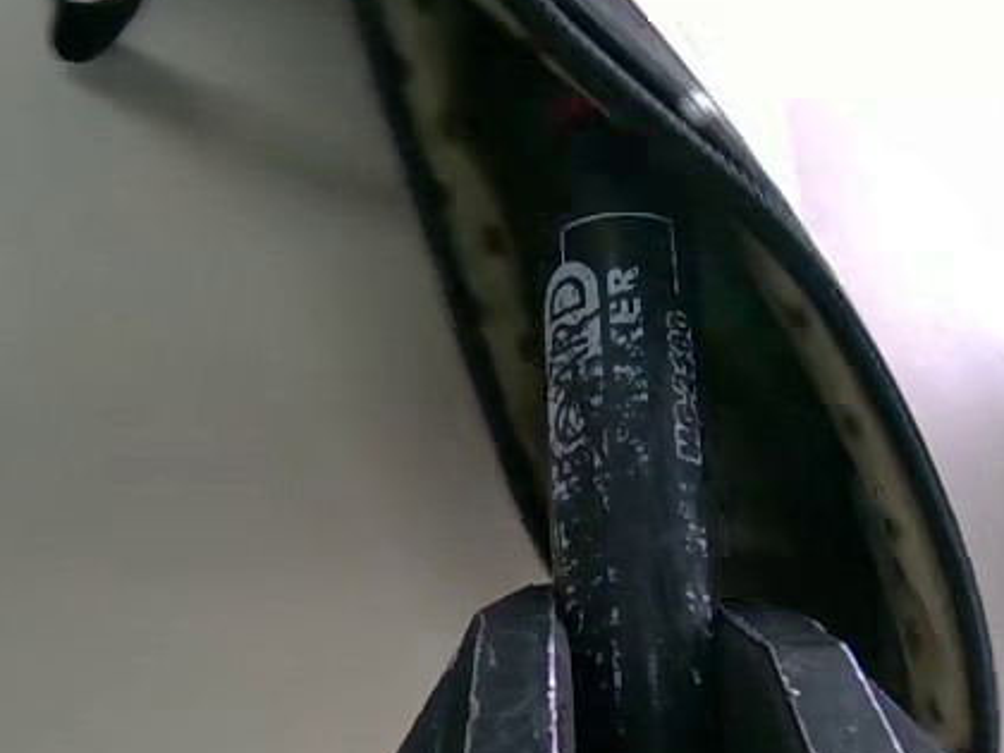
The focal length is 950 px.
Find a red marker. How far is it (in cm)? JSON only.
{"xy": [620, 424], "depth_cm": 9.9}
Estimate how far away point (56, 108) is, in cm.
13.1
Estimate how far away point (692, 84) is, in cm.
9.9
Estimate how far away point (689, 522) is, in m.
0.097
